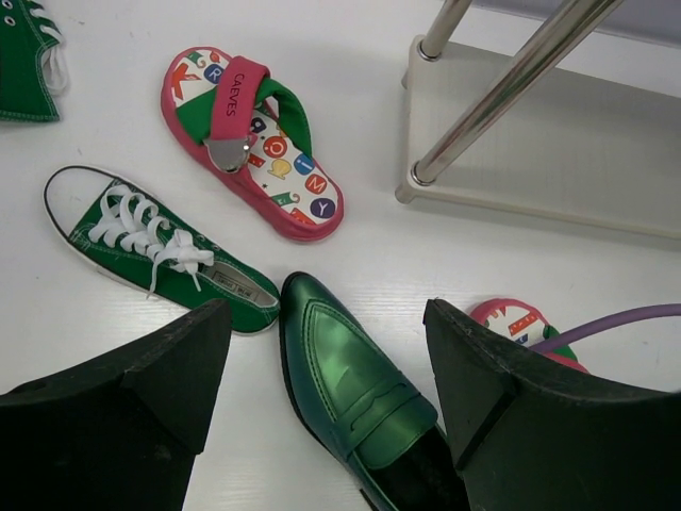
Operator: To approach the loafer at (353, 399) from the side away from the flip-flop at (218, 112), do I come in from the right or left, in the camera view?
Robot: right
Operator: Is the claim 'the flip-flop is not on the left side of the photo' correct?
Robot: no
Operator: Looking from the bottom of the picture upward, is the loafer seen later than the flip-flop?
Robot: no
Operator: Reading the image from its top edge downward, does the green sneaker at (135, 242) come before the loafer?
Robot: yes
Operator: Gripper's trailing side when heading for the green sneaker, camera view: left or right?
Robot: right
Operator: Of the two ends of the x-interval covering the green sneaker and the loafer, which, left or right, is set by the green sneaker?
Robot: left
